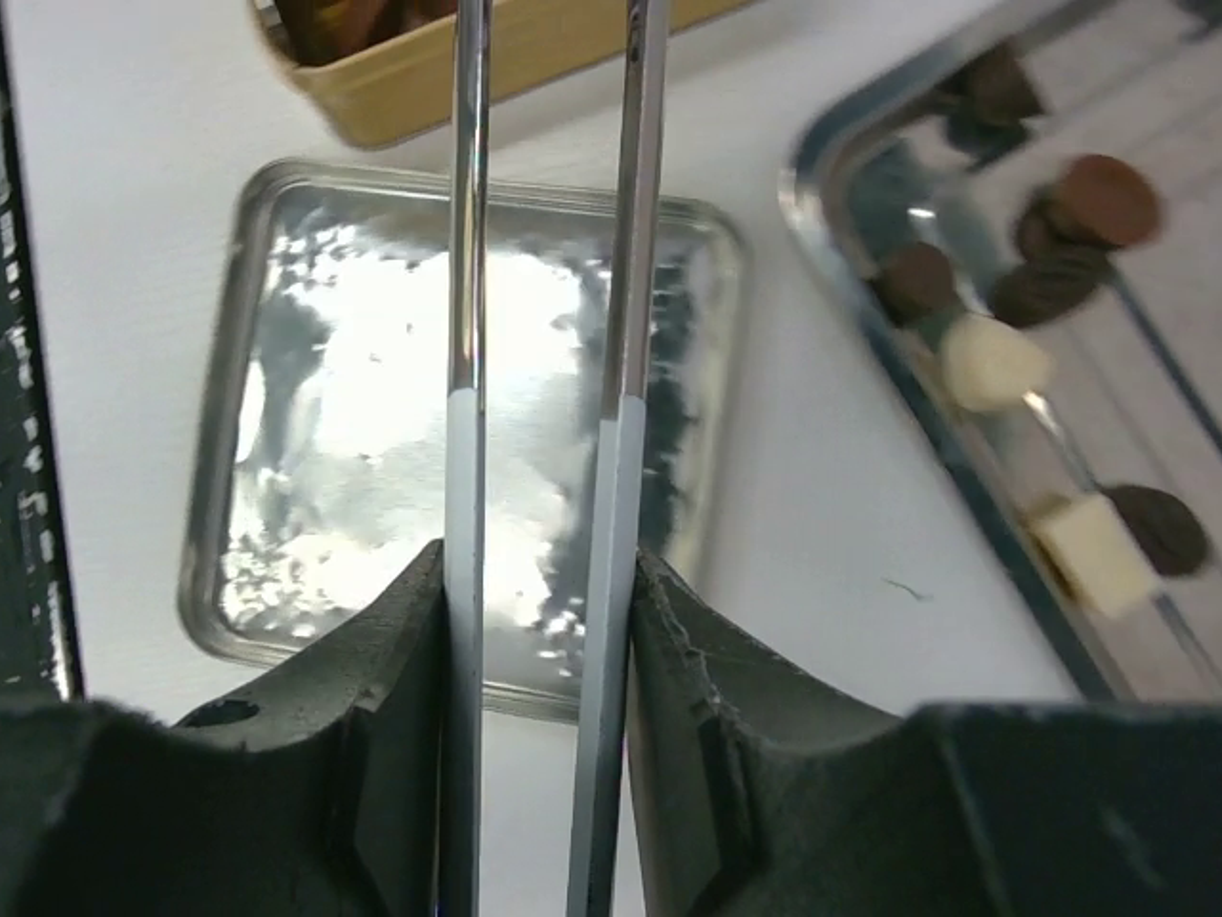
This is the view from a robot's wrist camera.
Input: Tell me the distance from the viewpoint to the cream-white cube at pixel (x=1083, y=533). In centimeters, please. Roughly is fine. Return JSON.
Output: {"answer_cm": 27}
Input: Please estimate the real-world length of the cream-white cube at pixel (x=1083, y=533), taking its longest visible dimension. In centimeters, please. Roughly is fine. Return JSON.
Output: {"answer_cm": 4}
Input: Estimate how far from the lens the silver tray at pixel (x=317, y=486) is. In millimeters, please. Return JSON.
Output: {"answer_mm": 304}
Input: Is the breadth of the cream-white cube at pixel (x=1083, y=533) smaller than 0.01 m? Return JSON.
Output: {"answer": false}
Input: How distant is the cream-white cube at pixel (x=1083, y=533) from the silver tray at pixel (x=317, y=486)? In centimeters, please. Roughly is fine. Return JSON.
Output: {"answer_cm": 26}
